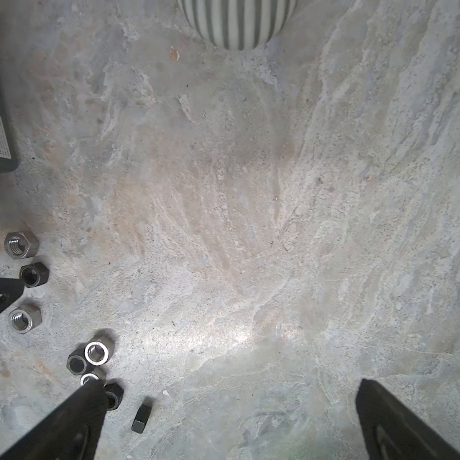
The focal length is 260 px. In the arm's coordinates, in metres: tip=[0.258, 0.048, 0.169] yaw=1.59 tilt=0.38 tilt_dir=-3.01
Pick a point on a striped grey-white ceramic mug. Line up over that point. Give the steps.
Striped grey-white ceramic mug: at (238, 24)
Spot straight below the gripper: (234, 286)
Error right in the picture ≈ 0.006 m
Error up in the picture ≈ 0.184 m
Picture right, in the arm's axes = (cos(yaw), sin(yaw)) = (cos(1.59), sin(1.59)) = (-0.019, 1.000)
Picture up, in the arm's axes = (-sin(yaw), cos(yaw)) = (-1.000, -0.019)
Move = error right × picture right + error up × picture up = 0.006 × (-0.019, 1.000) + 0.184 × (-1.000, -0.019) = (-0.184, 0.003) m
Goal = tip + move = (0.258, 0.048) + (-0.184, 0.003) = (0.074, 0.051) m
Distance to move = √((-0.184)² + 0.003²) = 0.184 m
Already lined up (within 0.02 m)? 0.184 ≥ 0.02, so no
